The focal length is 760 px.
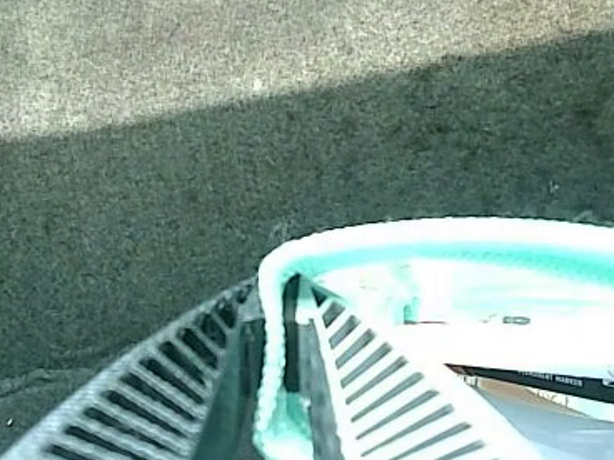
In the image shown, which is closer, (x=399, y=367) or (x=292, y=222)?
(x=399, y=367)

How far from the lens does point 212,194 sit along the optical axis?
0.872 feet

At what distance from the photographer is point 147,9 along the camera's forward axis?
26.0 centimetres

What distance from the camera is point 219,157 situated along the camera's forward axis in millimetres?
264

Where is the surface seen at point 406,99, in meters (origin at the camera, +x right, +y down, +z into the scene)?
(0.034, -0.045, 0.259)

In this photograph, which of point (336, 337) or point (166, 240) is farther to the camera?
point (166, 240)

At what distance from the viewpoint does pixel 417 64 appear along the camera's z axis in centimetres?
25.8

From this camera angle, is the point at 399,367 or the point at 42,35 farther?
the point at 42,35

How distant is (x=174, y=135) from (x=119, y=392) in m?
0.175

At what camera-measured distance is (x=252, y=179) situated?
0.265 metres

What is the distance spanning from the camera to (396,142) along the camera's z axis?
26.1 cm

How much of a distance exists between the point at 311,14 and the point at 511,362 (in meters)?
0.158

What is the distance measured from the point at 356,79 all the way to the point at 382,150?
0.087ft

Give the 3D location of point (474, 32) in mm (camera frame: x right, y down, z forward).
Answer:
(58, -68, 256)

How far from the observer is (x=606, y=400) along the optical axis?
0.451 ft

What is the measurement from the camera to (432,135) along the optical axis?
26.1cm

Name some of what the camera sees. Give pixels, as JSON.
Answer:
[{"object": "pouch", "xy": [561, 265]}]

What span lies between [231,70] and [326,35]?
35mm
